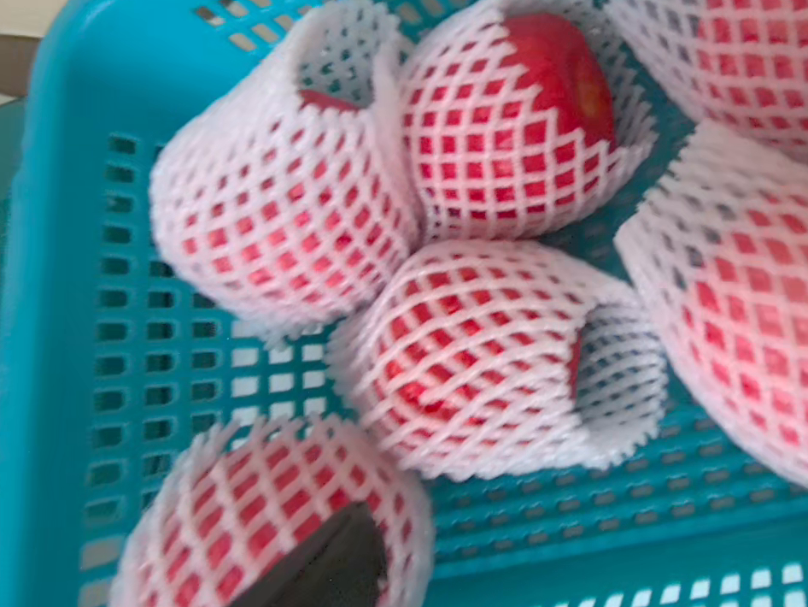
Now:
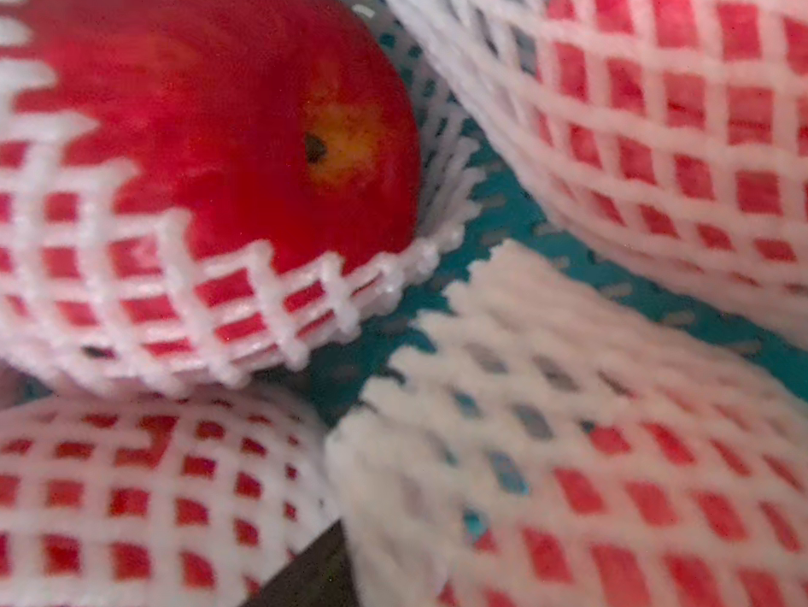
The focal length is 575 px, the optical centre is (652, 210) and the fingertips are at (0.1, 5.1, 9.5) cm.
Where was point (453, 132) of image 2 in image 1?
[635, 101]
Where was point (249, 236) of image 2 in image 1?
[575, 125]
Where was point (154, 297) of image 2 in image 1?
[537, 154]
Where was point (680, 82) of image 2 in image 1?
[774, 27]
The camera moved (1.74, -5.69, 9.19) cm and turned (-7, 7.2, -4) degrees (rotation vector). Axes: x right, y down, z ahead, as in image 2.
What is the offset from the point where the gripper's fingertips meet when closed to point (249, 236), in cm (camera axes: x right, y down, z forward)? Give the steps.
In image 1: (575, 125)
Lens distortion: small
With the camera's turn undone = (575, 125) rotated by (7, -7.2, 4) degrees = (506, 40)
Disparity in x = 506 - 249 = 257 px
Pixels from centre = 506 - 652 = -146 px
Depth = (focal length × move right - pixels from centre × move ahead) / disparity = (575 × 1.74 - (-146) × 9.19) / 257 = (1000.5 - (-1341.74)) / 257 = 2342.24 / 257 = 9.1 cm
Right of the camera = (x - centre x) × depth / focal length = (249 - 652) × 9.1 / 575 = -6.4 cm
Down from the camera = (y - centre y) × depth / focal length = (236 - 210) × 9.1 / 575 = 0.4 cm
From the fingertips = (right, down, depth) - fingertips = (-6.4, 0.4, 9.1) - (0.1, 5.1, 9.5) = (-6.5, -4.7, -0.4) cm
Between the fingers? no
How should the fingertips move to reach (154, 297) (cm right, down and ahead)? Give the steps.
In image 1: (537, 154)
Lens distortion: small
With the camera's turn undone = (537, 154) rotated by (7, -7.2, 4) degrees = (463, 68)
Disparity in x = 463 - 154 = 309 px
Pixels from centre = 463 - 652 = -189 px
Depth = (focal length × move right - pixels from centre × move ahead) / disparity = (575 × 1.74 - (-189) × 9.19) / 309 = (1000.5 - (-1736.91)) / 309 = 2737.41 / 309 = 8.9 cm
Right of the camera = (x - centre x) × depth / focal length = (154 - 652) × 8.9 / 575 = -7.7 cm
Down from the camera = (y - centre y) × depth / focal length = (297 - 210) × 8.9 / 575 = 1.3 cm
From the fingertips = (right, down, depth) - fingertips = (-7.7, 1.3, 8.9) - (0.1, 5.1, 9.5) = (-7.8, -3.8, -0.6) cm
Between the fingers? no
